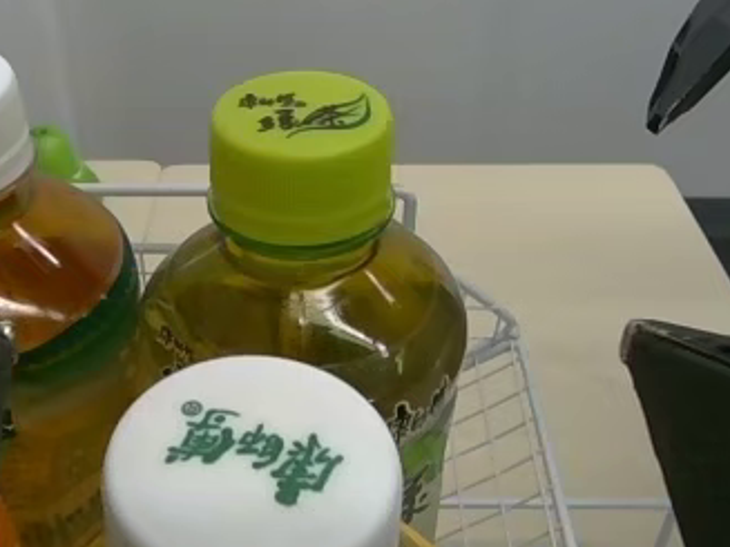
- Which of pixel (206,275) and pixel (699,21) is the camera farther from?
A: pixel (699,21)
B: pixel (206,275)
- A
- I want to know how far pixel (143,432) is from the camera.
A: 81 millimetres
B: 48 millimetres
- A
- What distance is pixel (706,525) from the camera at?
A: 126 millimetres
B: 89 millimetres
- B
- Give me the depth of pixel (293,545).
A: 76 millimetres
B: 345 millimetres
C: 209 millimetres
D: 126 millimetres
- A
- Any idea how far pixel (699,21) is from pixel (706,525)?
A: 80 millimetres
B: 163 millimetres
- B
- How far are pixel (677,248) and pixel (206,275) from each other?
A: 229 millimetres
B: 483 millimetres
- B
